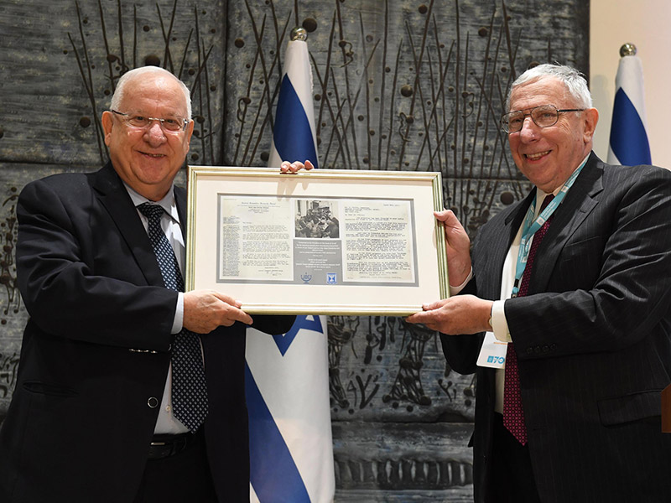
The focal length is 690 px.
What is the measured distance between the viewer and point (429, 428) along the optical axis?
12.4 ft

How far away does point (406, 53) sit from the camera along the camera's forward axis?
396cm

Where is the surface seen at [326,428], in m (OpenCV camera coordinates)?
(-0.04, 0.84, 3.26)

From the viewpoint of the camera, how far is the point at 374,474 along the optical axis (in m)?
3.70

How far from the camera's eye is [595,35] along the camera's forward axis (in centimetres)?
404

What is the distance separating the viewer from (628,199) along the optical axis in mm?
2240

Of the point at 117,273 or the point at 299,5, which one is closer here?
the point at 117,273

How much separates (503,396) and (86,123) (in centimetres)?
266

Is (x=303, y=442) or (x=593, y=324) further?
(x=303, y=442)

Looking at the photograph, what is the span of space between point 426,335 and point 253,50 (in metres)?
1.86

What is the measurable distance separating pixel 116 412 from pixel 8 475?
0.36 m

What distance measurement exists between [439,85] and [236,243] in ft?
7.01

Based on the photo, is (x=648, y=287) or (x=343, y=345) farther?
(x=343, y=345)

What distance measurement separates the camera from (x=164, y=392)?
7.07ft

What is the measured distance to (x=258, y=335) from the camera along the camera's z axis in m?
3.23

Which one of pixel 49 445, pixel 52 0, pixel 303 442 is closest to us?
pixel 49 445

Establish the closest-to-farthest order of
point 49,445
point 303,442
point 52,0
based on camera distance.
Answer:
point 49,445
point 303,442
point 52,0

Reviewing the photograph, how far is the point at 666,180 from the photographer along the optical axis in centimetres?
226

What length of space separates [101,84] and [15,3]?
0.64 meters

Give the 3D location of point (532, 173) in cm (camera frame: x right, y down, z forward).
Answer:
(71, -28, 249)

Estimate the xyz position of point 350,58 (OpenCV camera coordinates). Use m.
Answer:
(0.08, -1.10, 3.93)

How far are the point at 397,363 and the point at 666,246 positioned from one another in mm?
1869

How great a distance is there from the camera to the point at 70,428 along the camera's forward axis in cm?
200
